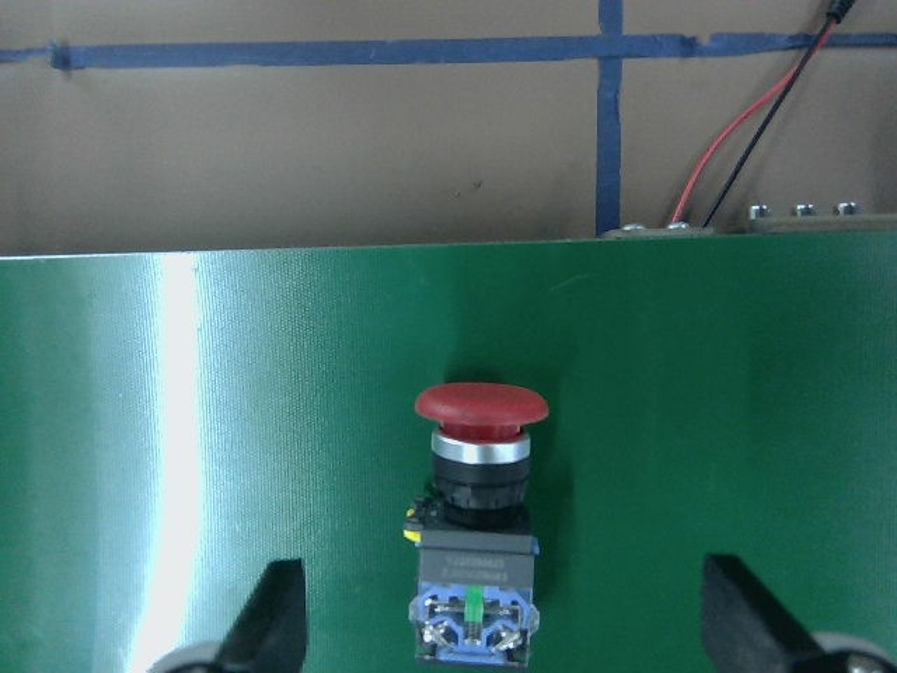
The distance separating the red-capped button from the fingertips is 2.0 in.
